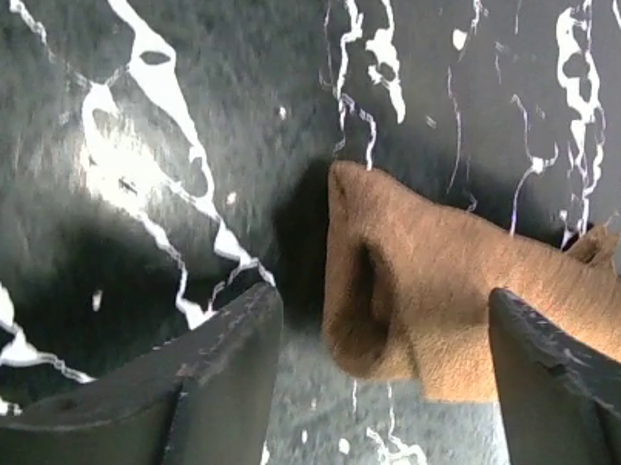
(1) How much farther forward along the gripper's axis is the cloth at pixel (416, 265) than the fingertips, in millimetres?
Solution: 12 mm.
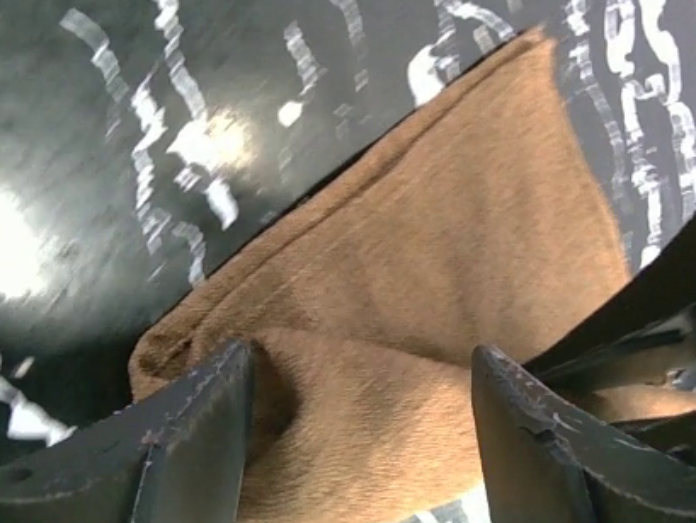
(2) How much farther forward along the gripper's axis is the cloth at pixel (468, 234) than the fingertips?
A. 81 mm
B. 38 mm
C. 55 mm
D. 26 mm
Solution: A
